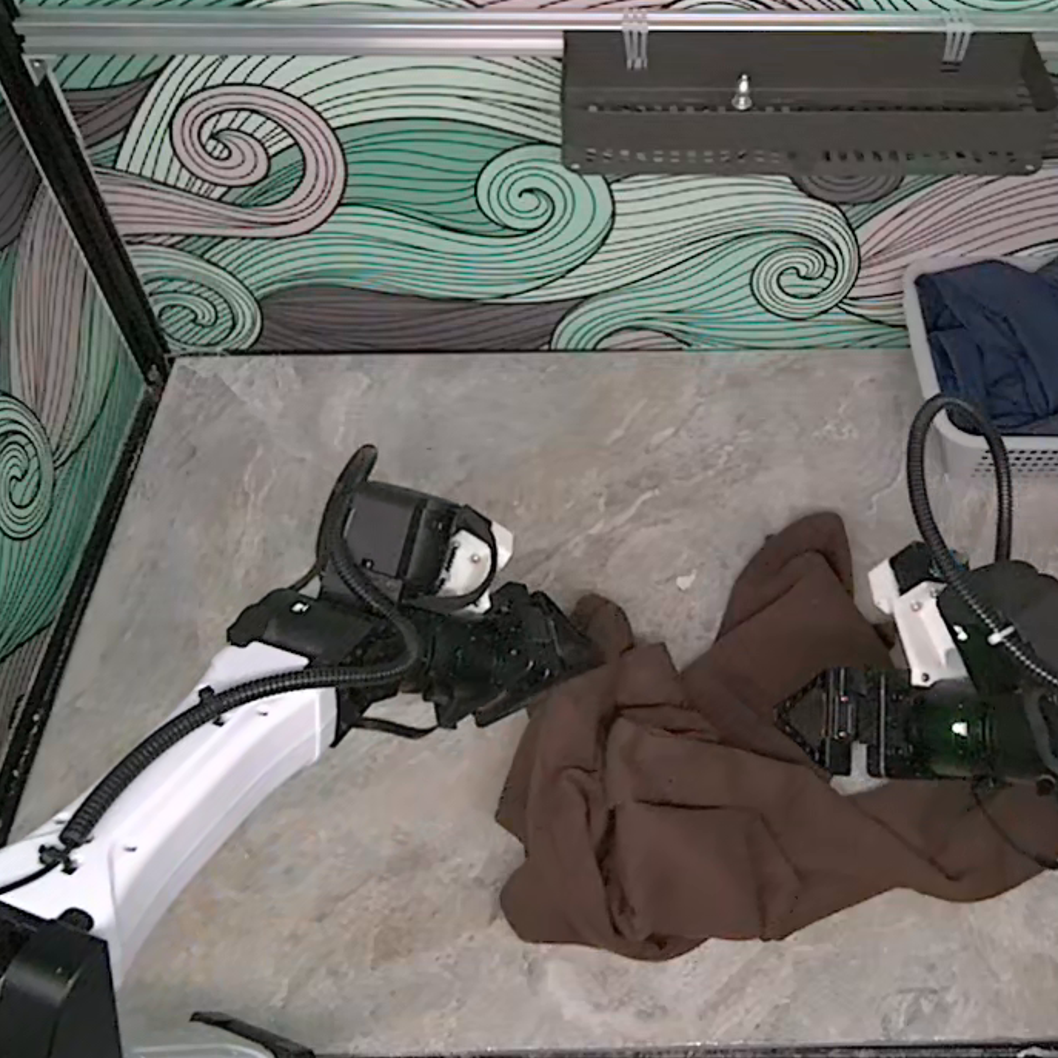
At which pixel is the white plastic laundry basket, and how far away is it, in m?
(1047, 362), 1.138 m
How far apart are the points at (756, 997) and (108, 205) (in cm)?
95.6
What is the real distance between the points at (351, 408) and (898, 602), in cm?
69.4
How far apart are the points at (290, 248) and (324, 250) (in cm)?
3.5
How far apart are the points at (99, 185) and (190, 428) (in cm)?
25.9
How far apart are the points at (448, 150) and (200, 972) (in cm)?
74.7
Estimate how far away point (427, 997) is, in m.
0.817
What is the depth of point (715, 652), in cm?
99.1
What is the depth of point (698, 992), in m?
0.822
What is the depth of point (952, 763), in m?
0.660
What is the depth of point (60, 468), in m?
1.102
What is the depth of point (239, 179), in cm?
112.2
